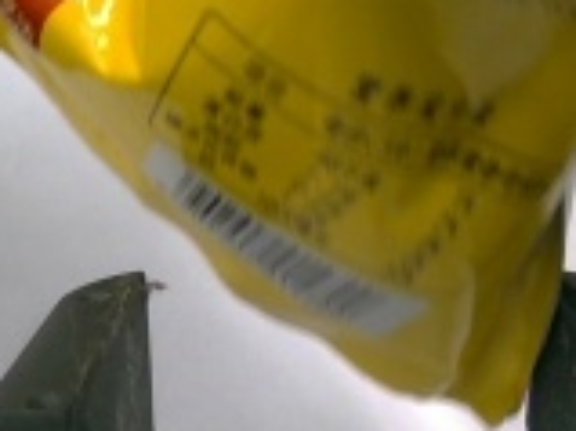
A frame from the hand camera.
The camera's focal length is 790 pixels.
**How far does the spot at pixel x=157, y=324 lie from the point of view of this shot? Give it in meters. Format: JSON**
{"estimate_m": 0.224}

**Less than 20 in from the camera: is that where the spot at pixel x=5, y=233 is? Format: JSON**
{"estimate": true}

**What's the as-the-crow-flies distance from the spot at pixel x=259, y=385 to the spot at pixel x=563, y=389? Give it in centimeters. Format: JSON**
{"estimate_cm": 12.2}

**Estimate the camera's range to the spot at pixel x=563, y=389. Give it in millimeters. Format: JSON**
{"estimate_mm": 92}

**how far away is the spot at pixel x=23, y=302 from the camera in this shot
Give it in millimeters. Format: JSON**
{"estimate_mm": 235}

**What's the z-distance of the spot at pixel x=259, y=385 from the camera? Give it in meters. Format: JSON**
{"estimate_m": 0.204}

